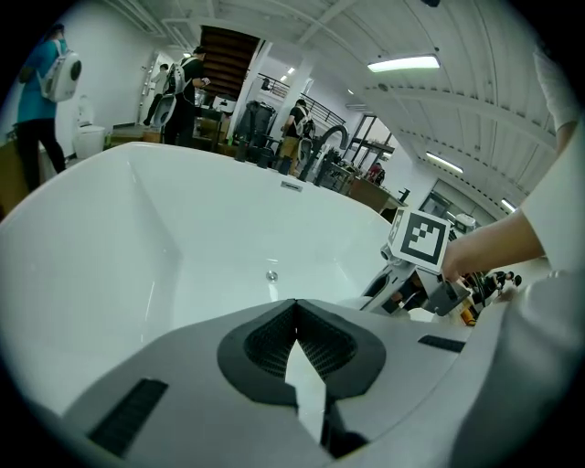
Q1. From this vantage point, how far off is the spot at x=278, y=154?
A1. 2.46 m

Q2. Which one is more in the foreground, the spot at x=208, y=279 or the spot at x=373, y=128?
A2. the spot at x=208, y=279

Q3. Find the depth of the spot at x=402, y=179.
A3. 4.25 m

